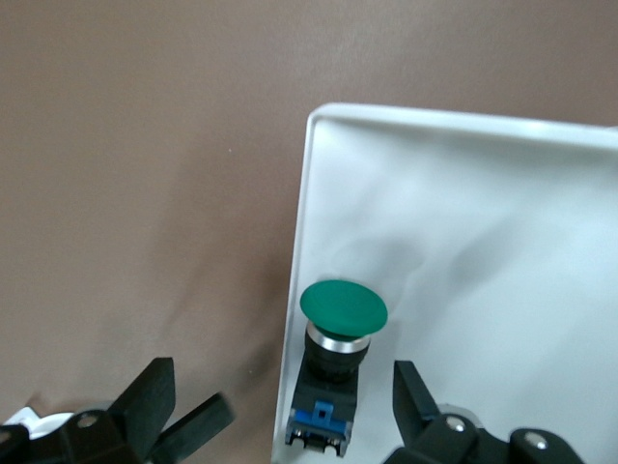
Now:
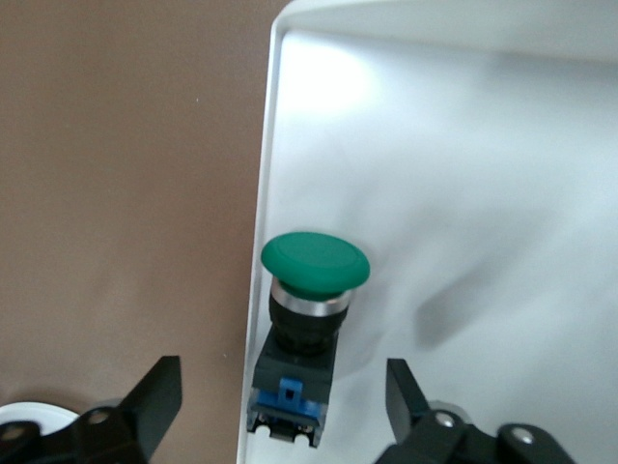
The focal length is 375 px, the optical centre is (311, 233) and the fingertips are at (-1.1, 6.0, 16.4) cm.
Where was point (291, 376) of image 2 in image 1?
[324, 400]
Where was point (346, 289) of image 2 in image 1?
[368, 333]
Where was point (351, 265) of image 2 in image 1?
[373, 313]
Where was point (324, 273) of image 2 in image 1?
[351, 320]
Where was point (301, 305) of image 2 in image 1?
[332, 344]
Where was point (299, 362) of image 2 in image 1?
[330, 388]
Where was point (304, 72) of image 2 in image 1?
[334, 151]
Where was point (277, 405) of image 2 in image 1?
[311, 423]
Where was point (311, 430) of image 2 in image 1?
[338, 443]
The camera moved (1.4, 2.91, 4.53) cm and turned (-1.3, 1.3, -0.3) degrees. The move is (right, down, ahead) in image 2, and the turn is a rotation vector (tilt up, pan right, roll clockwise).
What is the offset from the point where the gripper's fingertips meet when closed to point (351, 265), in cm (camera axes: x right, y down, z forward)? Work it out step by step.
Same point in image 1: (373, 313)
Lens distortion: small
Without the rotation = (373, 313) rotated by (1.3, -1.3, 0.3) degrees = (364, 304)
Parallax in y = 304 − 265 = 39 px
Pixels from centre = 304 − 233 = 71 px
Depth = (focal length × move down − pixels from centre × move ahead) / parallax = (375 × 2.91 − 71 × 4.53) / 39 = (1091.25 − 321.63) / 39 = 769.62 / 39 = 19.7 cm
Right of the camera = (x − centre x) × depth / focal length = (351 − 311) × 19.7 / 375 = 2.1 cm
Down from the camera = (y − centre y) × depth / focal length = (265 − 233) × 19.7 / 375 = 1.7 cm
Offset = (right, down, depth) − fingertips = (2.1, 1.7, 19.7) − (-1.1, 6.0, 16.4) = (3.2, -4.3, 3.3) cm
Between the fingers? no
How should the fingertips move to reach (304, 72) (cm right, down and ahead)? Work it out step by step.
Same point in image 1: (334, 151)
Lens distortion: small
Without the rotation = (334, 151) rotated by (1.3, -1.3, 0.3) degrees = (326, 142)
Parallax in y = 142 − 72 = 70 px
Pixels from centre = 142 − 233 = -91 px
Depth = (focal length × move down − pixels from centre × move ahead) / parallax = (375 × 2.91 − (-91) × 4.53) / 70 = (1091.25 − (-412.23)) / 70 = 1503.48 / 70 = 21.5 cm
Right of the camera = (x − centre x) × depth / focal length = (304 − 311) × 21.5 / 375 = -0.4 cm
Down from the camera = (y − centre y) × depth / focal length = (72 − 233) × 21.5 / 375 = -9.2 cm
Offset = (right, down, depth) − fingertips = (-0.4, -9.2, 21.5) − (-1.1, 6.0, 16.4) = (0.7, -15.2, 5.1) cm
Between the fingers? no
